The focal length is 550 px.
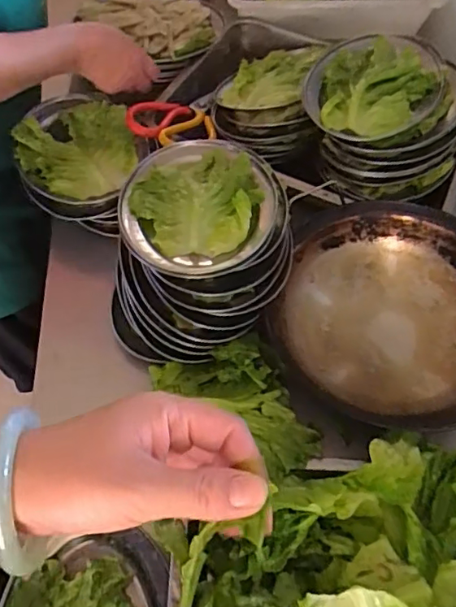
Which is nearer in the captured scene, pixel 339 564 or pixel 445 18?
pixel 339 564

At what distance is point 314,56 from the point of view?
76.4cm

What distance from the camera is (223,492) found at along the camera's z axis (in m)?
0.257

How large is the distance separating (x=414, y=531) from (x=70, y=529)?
29.1 centimetres

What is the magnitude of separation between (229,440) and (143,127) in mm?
492

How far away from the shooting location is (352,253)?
624mm

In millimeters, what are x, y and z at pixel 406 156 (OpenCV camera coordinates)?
(206, -171, 637)

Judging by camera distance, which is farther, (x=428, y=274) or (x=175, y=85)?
(x=175, y=85)

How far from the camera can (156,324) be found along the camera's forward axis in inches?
21.54

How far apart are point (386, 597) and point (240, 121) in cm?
53.4

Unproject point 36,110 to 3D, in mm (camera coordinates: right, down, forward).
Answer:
(-246, -249, 695)

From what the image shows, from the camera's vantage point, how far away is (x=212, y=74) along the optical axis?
2.610 feet

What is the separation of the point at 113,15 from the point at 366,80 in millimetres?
377

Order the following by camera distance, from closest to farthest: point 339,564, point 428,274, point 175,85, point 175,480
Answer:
point 175,480 < point 339,564 < point 428,274 < point 175,85

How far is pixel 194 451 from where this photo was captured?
29.0 centimetres

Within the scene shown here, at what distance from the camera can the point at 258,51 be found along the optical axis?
0.837 metres

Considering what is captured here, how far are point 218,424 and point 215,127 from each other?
0.507 m

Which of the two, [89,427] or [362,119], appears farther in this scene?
[362,119]

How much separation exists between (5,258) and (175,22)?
468 mm

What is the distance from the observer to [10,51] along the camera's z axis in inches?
23.42

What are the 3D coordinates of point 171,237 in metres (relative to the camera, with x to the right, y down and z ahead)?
(-0.051, -0.060, 0.499)

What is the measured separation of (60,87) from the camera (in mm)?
695

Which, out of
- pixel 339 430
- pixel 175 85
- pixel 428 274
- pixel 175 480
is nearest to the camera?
pixel 175 480
